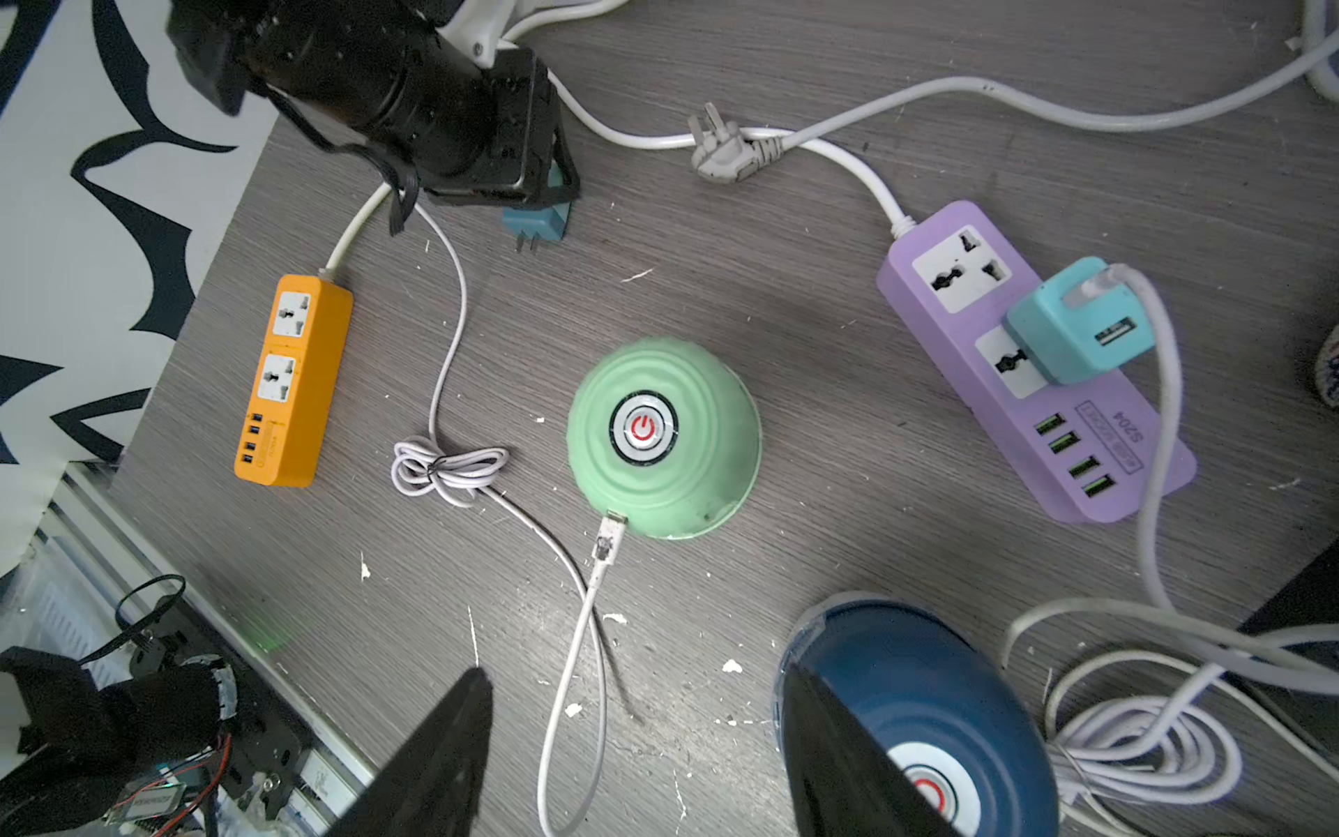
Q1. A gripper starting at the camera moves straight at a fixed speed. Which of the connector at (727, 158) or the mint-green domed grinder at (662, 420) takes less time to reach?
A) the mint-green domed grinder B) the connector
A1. A

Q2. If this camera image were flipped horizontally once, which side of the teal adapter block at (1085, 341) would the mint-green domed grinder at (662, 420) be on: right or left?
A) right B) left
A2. A

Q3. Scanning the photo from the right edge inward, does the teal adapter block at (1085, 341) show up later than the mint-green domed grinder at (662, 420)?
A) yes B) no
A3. B

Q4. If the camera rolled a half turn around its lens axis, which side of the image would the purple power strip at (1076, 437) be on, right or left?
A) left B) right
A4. A

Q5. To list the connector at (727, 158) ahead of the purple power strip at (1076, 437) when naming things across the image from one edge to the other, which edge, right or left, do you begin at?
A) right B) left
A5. B

